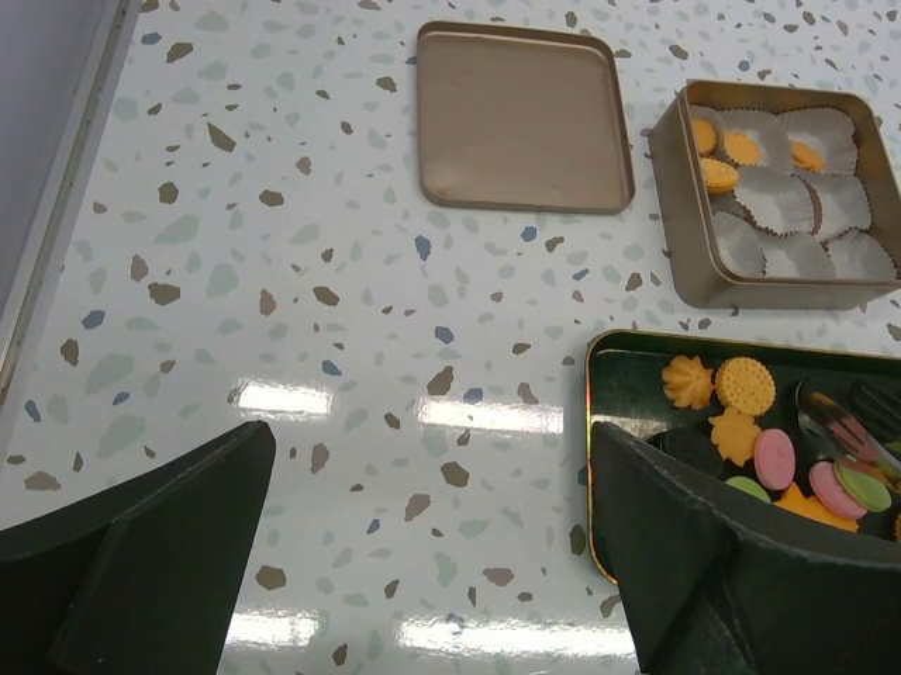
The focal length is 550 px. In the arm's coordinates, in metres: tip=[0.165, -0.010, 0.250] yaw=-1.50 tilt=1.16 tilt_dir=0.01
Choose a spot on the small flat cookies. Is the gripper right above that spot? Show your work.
Small flat cookies: pixel (744, 384)
Going straight down, the gripper lands at: (394, 486)
Error right in the picture ≈ 0.266 m
Error up in the picture ≈ 0.077 m
Picture right, in the arm's axes = (cos(yaw), sin(yaw)) = (cos(-1.50), sin(-1.50)) = (0.071, -0.997)
Picture up, in the arm's axes = (-sin(yaw), cos(yaw)) = (0.997, 0.071)
Move = error right * picture right + error up * picture up = 0.266 * (0.071, -0.997) + 0.077 * (0.997, 0.071) = (0.096, -0.260) m
Target = tip + move = (0.165, -0.010) + (0.096, -0.260) = (0.261, -0.270) m
Distance to move = sqrt(0.096^2 + (-0.260)^2) = 0.277 m
Lined up (within 0.02 m)? 0.277 >= 0.02, so no
